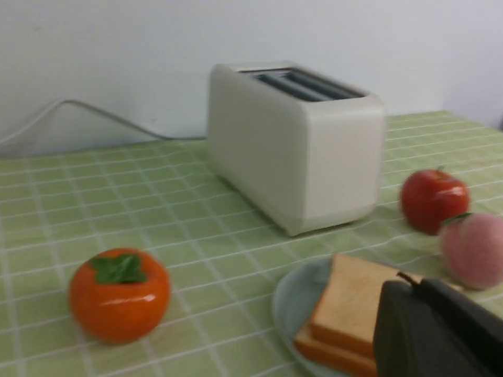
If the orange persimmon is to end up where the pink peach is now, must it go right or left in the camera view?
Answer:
right
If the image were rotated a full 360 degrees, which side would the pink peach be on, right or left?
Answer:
right
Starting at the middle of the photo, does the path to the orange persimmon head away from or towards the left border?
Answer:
towards
